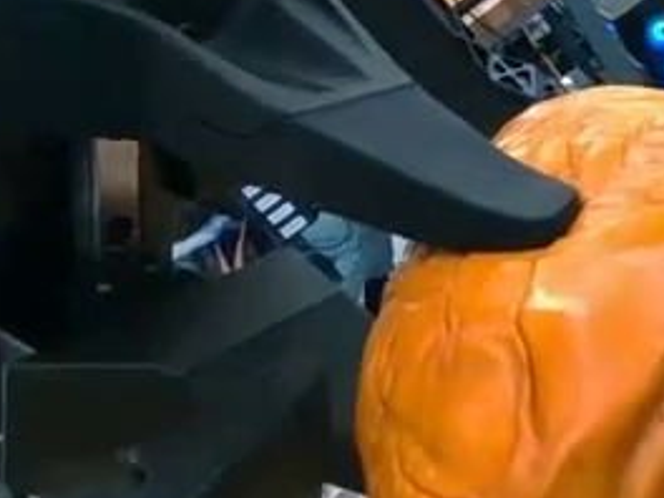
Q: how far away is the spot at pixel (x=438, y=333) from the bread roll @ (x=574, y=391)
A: 0.8 inches.
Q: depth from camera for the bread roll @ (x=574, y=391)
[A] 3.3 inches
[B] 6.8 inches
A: [A]
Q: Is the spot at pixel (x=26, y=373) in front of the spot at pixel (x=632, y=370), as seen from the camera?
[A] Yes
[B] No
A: [B]
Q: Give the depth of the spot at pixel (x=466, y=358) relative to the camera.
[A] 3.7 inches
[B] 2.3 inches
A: [A]
